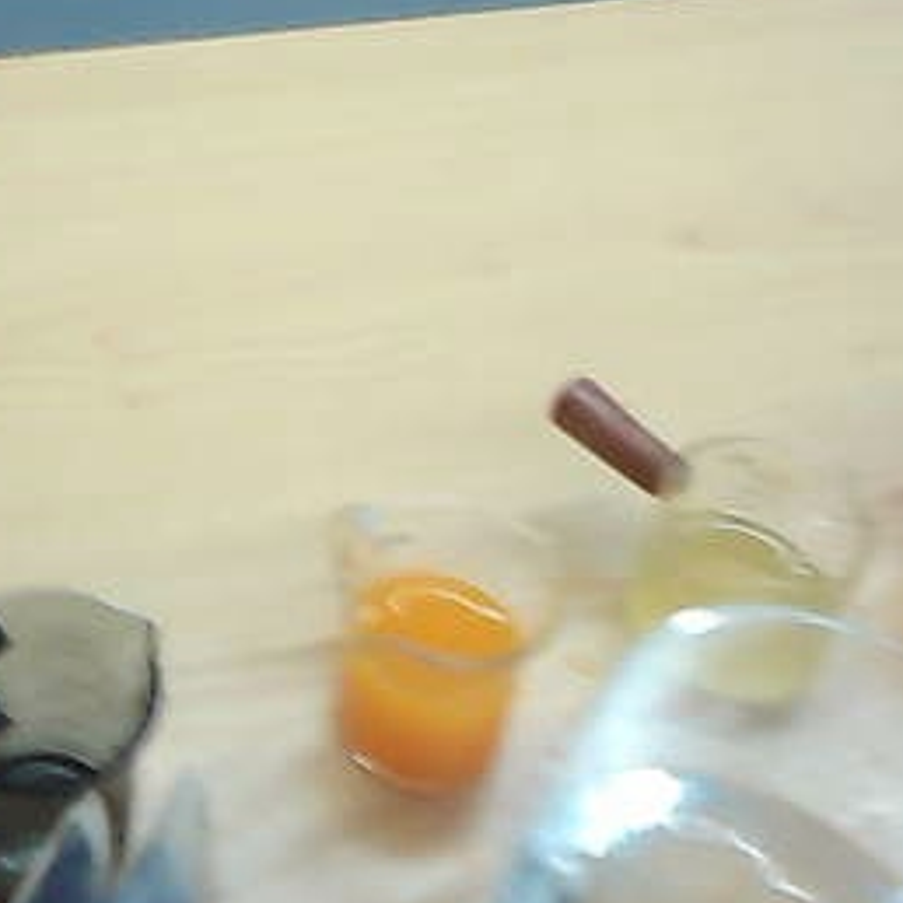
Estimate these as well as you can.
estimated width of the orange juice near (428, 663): 1.8 in
